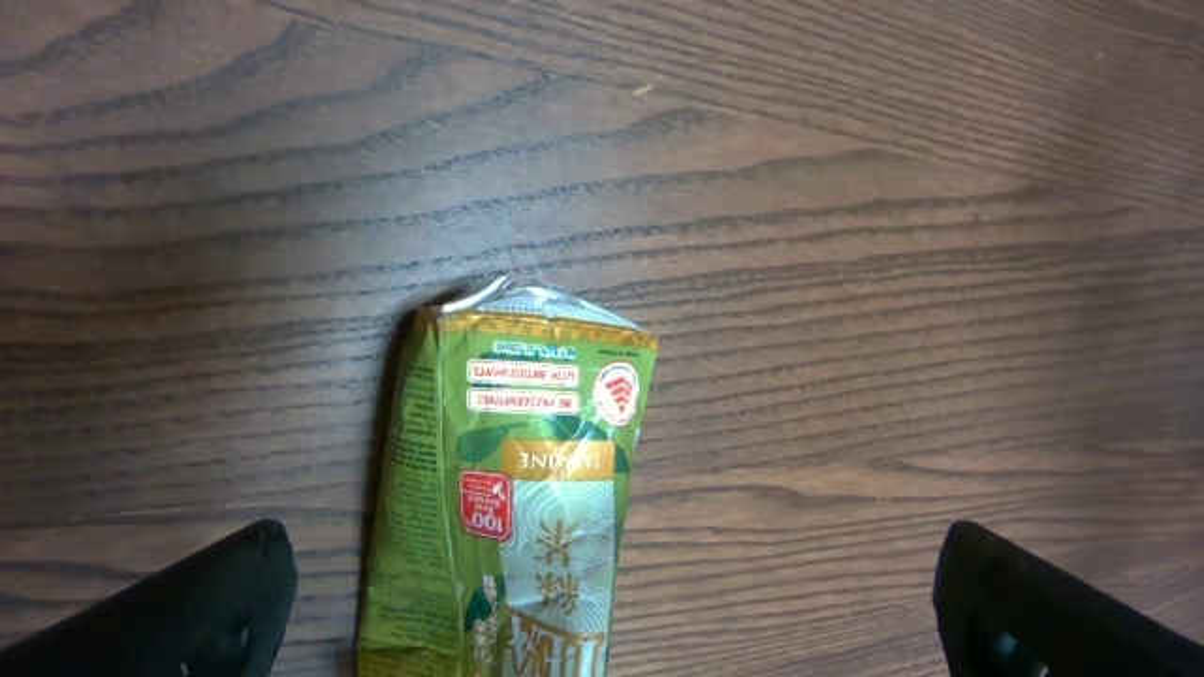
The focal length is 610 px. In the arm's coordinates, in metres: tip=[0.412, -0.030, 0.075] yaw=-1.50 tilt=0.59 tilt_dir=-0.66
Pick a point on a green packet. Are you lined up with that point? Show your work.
Green packet: pixel (523, 377)
Spot straight below the gripper: (525, 493)
Gap right in the image: about 0.000 m
Gap up in the image: about 0.024 m
Image right, in the arm's axes = (cos(yaw), sin(yaw)) = (cos(-1.50), sin(-1.50)) = (0.071, -0.997)
Image up, in the arm's axes = (-sin(yaw), cos(yaw)) = (0.997, 0.071)
Move = gap right * image right + gap up * image up = 0.000 * (0.071, -0.997) + 0.024 * (0.997, 0.071) = (0.024, 0.002) m
New position = tip + move = (0.412, -0.030) + (0.024, 0.002) = (0.436, -0.028) m
Length of the move = sqrt(0.024^2 + 0.002^2) = 0.024 m
Lined up (within 0.02 m)? 0.024 >= 0.02, so no
